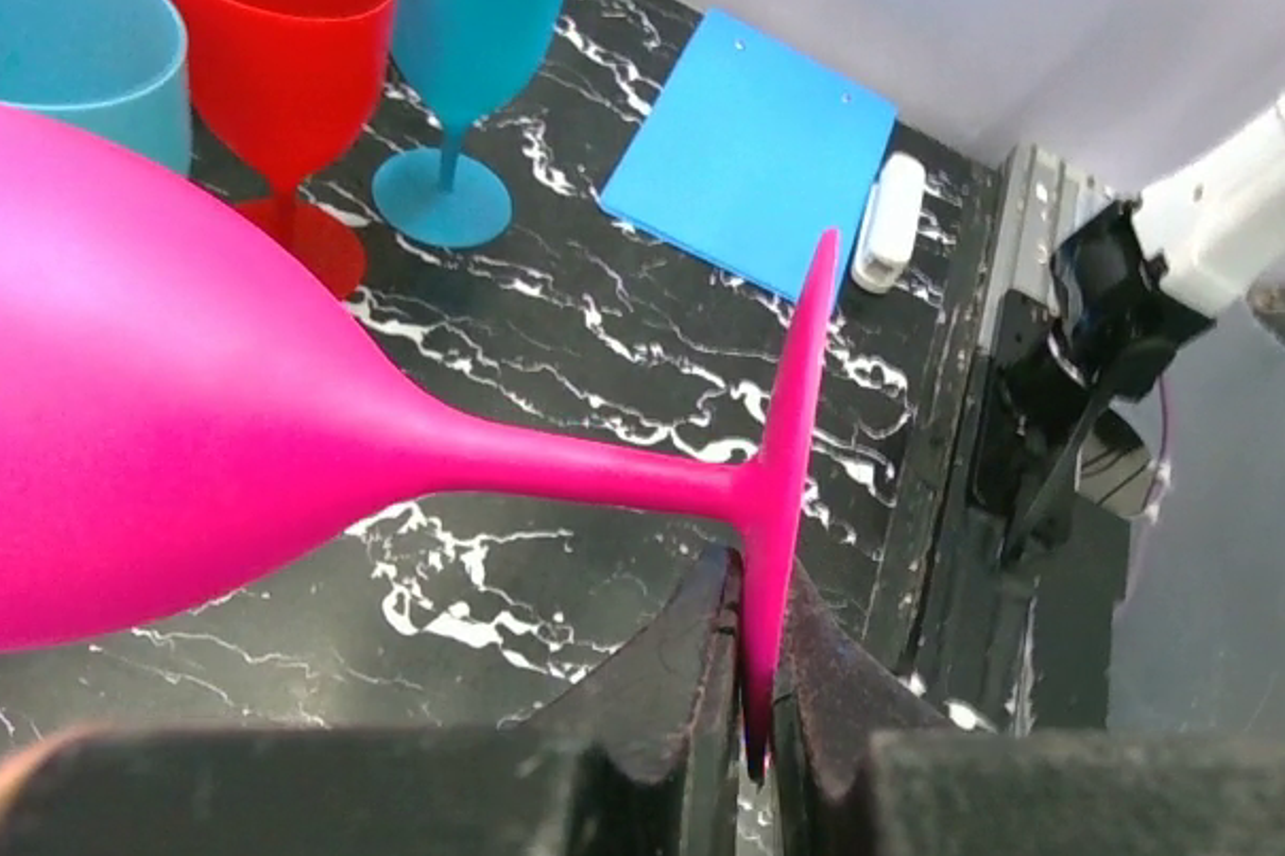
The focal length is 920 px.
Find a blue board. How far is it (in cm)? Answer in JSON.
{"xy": [742, 175], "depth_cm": 61.8}
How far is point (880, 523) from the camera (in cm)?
51.8
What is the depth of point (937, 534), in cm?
53.1
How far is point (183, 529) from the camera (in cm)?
11.3
